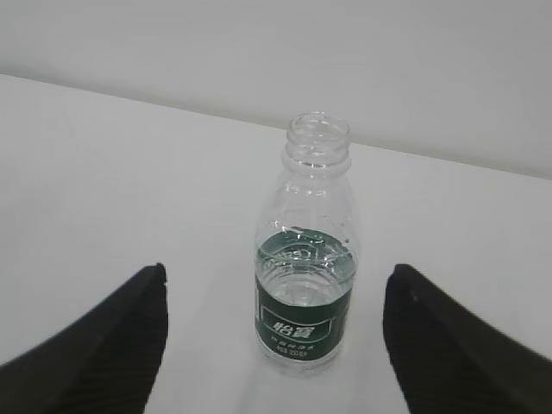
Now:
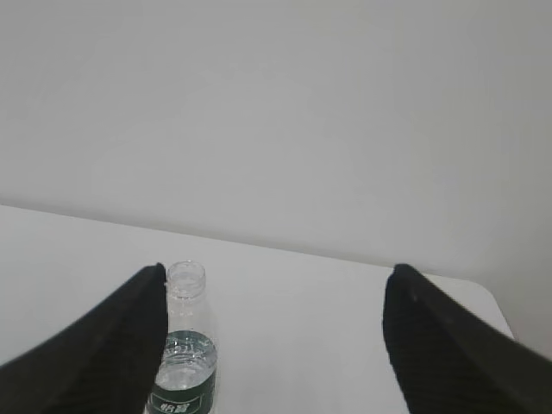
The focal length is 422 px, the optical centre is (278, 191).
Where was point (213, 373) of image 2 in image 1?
[348, 292]
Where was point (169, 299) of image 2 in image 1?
[290, 167]
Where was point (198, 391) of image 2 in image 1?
[327, 312]
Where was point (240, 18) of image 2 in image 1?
out of view
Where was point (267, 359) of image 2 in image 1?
hidden
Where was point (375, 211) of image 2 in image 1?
out of view
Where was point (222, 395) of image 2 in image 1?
[352, 324]
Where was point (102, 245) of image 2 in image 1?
[209, 137]
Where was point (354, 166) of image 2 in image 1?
out of view
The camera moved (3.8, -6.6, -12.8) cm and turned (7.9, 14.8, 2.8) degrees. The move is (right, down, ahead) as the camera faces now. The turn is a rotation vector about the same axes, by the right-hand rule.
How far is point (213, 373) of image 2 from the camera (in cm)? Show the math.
Same point in image 1: (348, 292)
Lens distortion: small
Corrected for the turn = (348, 292) rotated by (-7.9, -14.8, -2.8) degrees = (245, 354)
Shift in x = 245 - 213 = 32 px
Pixels from centre = 245 - 278 = -33 px
Depth = (focal length * move right - pixels from centre * move ahead) / shift = (422 * 3.8 - (-33) * (-12.8)) / 32 = (1603.6 - 422.4) / 32 = 1181.2 / 32 = 36.9 cm
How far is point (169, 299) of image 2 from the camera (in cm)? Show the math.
Same point in image 1: (290, 167)
Lens distortion: small
Corrected for the turn = (290, 167) rotated by (-7.9, -14.8, -2.8) degrees = (179, 228)
Shift in y = 228 - 299 = -71 px
Pixels from centre = 228 - 191 = 37 px
Depth = (focal length * move down - pixels from centre * move ahead) / shift = (422 * (-6.6) - 37 * (-12.8)) / (-71) = (-2785.2 - (-473.6)) / (-71) = -2311.6 / (-71) = 32.6 cm
